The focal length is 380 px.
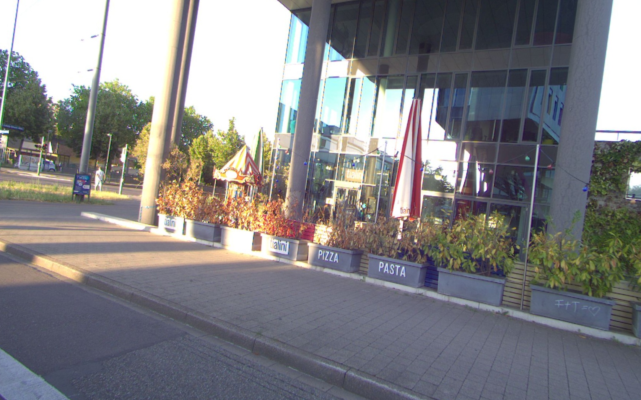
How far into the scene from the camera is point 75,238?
802cm

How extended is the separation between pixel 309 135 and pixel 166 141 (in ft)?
14.4

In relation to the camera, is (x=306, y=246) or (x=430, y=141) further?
(x=430, y=141)

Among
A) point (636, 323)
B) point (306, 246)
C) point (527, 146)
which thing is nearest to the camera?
point (636, 323)

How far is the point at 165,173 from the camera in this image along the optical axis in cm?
1197

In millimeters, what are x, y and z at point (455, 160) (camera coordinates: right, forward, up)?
(5361, 14762, 1518)

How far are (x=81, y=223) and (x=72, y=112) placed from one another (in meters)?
63.1

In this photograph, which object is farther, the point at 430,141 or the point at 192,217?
the point at 430,141

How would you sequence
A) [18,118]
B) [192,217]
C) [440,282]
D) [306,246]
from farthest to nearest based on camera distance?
1. [18,118]
2. [192,217]
3. [306,246]
4. [440,282]

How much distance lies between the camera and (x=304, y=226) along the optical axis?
8088 mm

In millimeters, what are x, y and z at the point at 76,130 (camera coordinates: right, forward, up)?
(-36098, 57248, 9871)

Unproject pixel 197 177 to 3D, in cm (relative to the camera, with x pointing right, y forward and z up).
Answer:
(-388, 1208, 67)

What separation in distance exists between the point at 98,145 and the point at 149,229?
5631 centimetres

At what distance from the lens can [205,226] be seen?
911cm

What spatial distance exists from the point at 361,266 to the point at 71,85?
7584 centimetres

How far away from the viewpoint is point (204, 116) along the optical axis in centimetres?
7948

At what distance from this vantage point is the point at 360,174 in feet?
56.4

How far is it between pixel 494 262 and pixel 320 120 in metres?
13.4

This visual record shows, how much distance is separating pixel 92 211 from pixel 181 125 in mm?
4548

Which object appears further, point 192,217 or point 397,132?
point 397,132

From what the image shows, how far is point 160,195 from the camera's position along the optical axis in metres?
11.8

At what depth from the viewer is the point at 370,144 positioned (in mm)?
16691

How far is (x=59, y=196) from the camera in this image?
1806 centimetres
